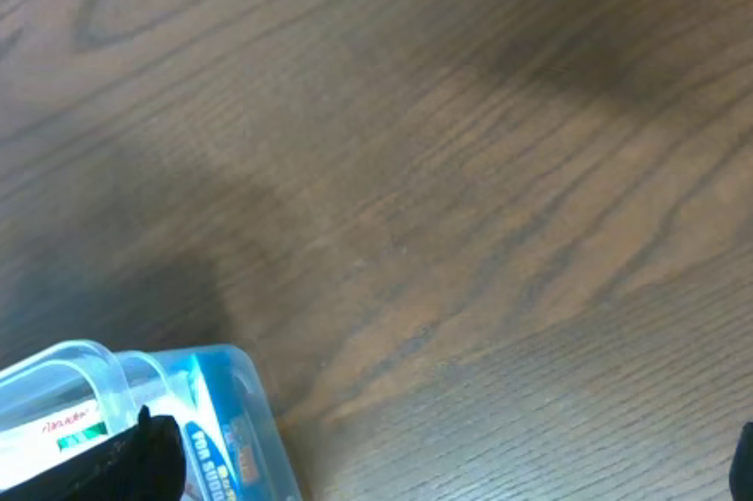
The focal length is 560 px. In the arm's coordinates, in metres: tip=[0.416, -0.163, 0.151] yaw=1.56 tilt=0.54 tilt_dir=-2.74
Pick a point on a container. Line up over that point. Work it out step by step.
Container: at (11, 426)
Spot straight below the gripper: (542, 360)
Error right in the image ≈ -0.202 m
Error up in the image ≈ -0.024 m
Image right, in the arm's axes = (cos(yaw), sin(yaw)) = (cos(1.56), sin(1.56)) = (0.011, 1.000)
Image up, in the arm's axes = (-sin(yaw), cos(yaw)) = (-1.000, 0.011)
Move = error right * image right + error up * image up = -0.202 * (0.011, 1.000) + (-0.024) * (-1.000, 0.011) = (0.022, -0.202) m
Target = tip + move = (0.416, -0.163) + (0.022, -0.202) = (0.438, -0.365) m
Distance to move = sqrt(0.022^2 + (-0.202)^2) = 0.203 m
Lined up before moving (within 0.02 m)? 0.203 >= 0.02, so no
